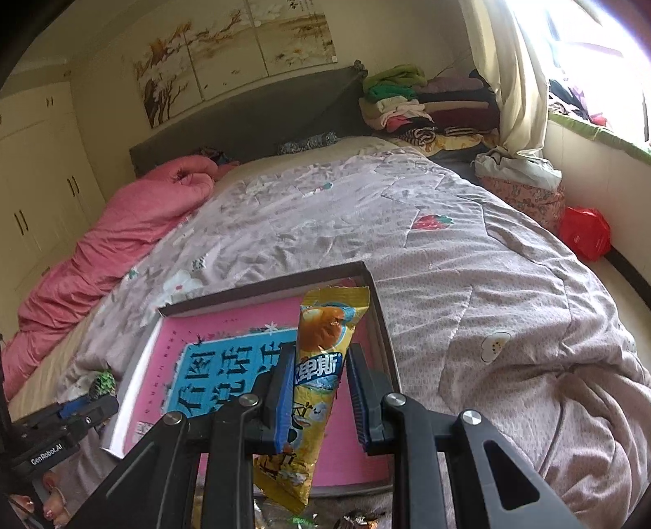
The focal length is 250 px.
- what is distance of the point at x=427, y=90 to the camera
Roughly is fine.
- Approx. 129 centimetres.
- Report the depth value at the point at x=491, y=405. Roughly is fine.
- Approx. 15 centimetres.
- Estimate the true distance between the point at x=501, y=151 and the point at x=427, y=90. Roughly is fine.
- Approx. 63 centimetres.
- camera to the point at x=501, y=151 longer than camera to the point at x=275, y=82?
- No.
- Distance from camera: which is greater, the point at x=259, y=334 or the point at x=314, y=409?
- The point at x=259, y=334.
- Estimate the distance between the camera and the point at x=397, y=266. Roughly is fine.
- Approx. 30 centimetres.
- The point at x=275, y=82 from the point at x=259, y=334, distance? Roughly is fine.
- Approx. 209 centimetres.
